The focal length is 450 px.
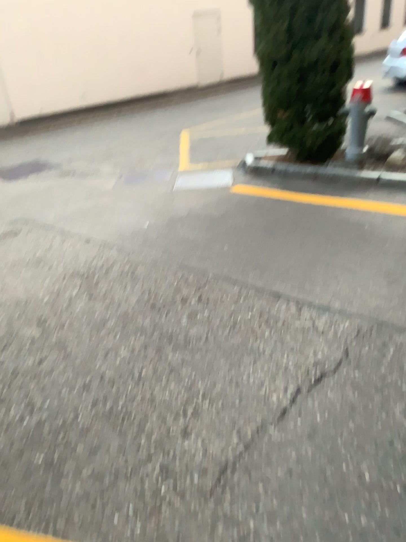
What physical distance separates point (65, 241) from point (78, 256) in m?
0.47

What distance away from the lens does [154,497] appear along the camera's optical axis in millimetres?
1716

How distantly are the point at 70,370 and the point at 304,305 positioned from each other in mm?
1441

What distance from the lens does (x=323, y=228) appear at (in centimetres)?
385

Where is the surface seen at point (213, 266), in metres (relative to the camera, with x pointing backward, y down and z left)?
(-3.43, 0.01, -0.09)

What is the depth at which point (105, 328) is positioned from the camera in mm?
2809

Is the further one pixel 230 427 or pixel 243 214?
pixel 243 214

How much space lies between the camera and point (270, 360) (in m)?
2.35

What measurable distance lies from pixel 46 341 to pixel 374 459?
1951 mm

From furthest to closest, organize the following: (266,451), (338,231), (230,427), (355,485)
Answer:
(338,231) > (230,427) > (266,451) > (355,485)

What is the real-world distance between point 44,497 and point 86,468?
188 millimetres

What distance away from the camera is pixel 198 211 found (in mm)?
4621

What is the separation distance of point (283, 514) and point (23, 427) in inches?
49.9

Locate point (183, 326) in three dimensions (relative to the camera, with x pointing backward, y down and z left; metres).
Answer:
(-2.73, 0.37, 0.11)

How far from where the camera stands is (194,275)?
3.33 m

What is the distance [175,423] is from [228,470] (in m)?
0.35

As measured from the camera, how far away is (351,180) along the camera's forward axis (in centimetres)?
484

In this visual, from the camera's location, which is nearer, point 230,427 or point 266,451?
point 266,451

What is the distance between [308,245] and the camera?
3.58 meters

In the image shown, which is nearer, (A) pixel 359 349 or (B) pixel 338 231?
(A) pixel 359 349

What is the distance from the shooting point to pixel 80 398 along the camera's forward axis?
7.42ft

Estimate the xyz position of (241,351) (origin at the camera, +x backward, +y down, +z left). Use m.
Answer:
(-2.44, 0.47, -0.21)

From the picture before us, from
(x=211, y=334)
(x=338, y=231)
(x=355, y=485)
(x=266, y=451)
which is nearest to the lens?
(x=355, y=485)
